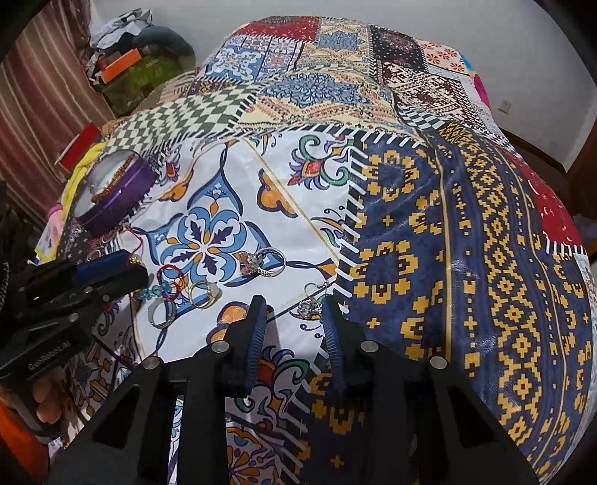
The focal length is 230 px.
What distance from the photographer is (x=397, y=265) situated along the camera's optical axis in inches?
4.65

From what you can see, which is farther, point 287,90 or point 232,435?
point 287,90

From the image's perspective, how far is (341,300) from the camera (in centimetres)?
12.8

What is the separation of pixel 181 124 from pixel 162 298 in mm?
186

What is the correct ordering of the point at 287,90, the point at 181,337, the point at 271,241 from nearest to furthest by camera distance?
the point at 181,337, the point at 271,241, the point at 287,90

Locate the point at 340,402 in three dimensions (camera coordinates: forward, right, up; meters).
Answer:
(0.075, 0.020, -0.062)

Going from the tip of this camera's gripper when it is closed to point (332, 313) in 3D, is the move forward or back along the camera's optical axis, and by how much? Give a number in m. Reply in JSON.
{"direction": "back", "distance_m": 0.028}

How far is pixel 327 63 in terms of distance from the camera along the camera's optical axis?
1.212ft

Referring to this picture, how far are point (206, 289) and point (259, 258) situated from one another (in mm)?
41

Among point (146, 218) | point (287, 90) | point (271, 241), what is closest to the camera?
point (271, 241)

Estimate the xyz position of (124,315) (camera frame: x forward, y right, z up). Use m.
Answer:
(0.136, -0.126, -0.052)

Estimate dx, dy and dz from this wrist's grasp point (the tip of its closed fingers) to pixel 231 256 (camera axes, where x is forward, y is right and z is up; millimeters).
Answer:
(25, -41, 30)

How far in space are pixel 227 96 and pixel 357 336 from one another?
0.266 metres

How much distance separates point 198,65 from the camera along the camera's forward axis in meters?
1.194

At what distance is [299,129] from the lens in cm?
16.3

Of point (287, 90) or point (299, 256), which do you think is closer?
point (299, 256)

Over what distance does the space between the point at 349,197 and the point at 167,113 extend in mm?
287

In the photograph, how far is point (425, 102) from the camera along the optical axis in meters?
0.318

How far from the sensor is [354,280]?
0.130m

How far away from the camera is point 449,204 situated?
0.373 feet

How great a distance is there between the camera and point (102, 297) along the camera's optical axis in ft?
0.352

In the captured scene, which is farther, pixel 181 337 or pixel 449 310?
pixel 181 337

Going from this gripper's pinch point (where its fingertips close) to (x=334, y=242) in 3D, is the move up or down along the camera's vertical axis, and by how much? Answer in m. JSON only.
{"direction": "up", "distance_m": 0.039}

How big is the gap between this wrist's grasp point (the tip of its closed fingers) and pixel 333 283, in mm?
29

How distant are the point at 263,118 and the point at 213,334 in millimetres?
184

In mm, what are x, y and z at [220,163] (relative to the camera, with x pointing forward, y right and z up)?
(166, -54, 65)

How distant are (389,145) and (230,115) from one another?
0.497 ft
